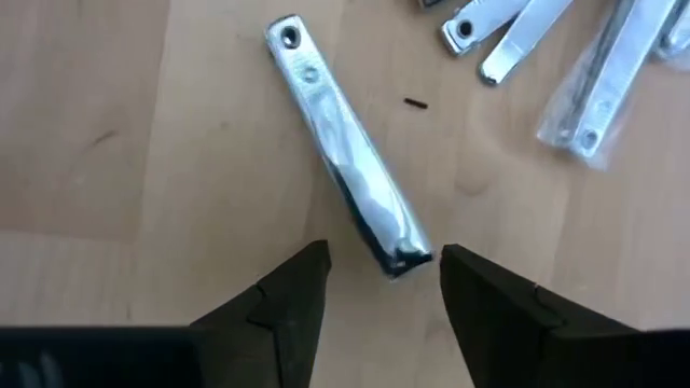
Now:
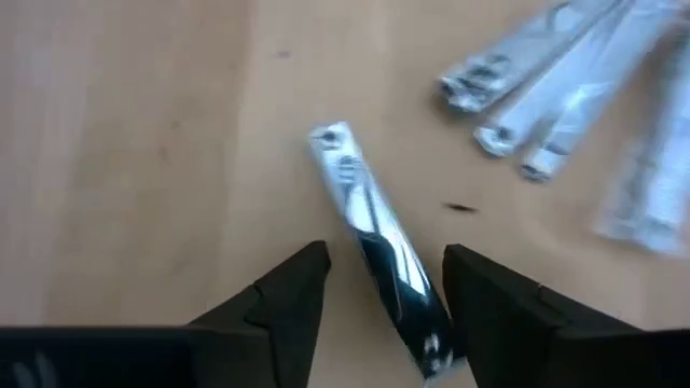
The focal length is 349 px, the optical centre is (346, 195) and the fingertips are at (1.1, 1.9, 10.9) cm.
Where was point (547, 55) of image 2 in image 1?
out of view
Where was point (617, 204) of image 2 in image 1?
[561, 113]
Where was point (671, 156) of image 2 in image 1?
[609, 70]
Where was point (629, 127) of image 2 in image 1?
[586, 25]
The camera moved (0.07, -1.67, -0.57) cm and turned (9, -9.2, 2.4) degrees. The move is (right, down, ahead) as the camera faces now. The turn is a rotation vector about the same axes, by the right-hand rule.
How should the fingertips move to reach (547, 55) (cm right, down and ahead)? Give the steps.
In image 1: out of view, so can't triangulate
Depth ≈ 10.9 cm
Right of the camera = (x - centre x) * depth / focal length = (547 - 346) * 10.9 / 349 = 6.3 cm
Down from the camera = (y - centre y) * depth / focal length = (55 - 195) * 10.9 / 349 = -4.4 cm
Offset = (right, down, depth) - fingertips = (6.3, -4.4, 10.9) - (1.1, 1.9, 10.9) = (5.2, -6.3, 0.0) cm
Would the fingertips close on that exact spot? no
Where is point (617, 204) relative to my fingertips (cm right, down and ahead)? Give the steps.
In image 1: (561, 113)
Lens distortion: small
Without the rotation = (561, 113) rotated by (-9, 9.2, -2.4) degrees = (637, 152)
Parallax in y = 152 - 204 = -52 px
Pixels from centre = 152 - 195 = -43 px
Depth = (focal length * move down - pixels from centre * move ahead) / parallax = (349 * (-1.67) - (-43) * (-0.57)) / (-52) = (-582.83 - 24.51) / (-52) = -607.34 / (-52) = 11.7 cm
Right of the camera = (x - centre x) * depth / focal length = (617 - 346) * 11.7 / 349 = 9.1 cm
Down from the camera = (y - centre y) * depth / focal length = (204 - 195) * 11.7 / 349 = 0.3 cm
Offset = (right, down, depth) - fingertips = (9.1, 0.3, 11.7) - (1.1, 1.9, 10.9) = (8.0, -1.6, 0.8) cm
Would the fingertips close on that exact spot? no
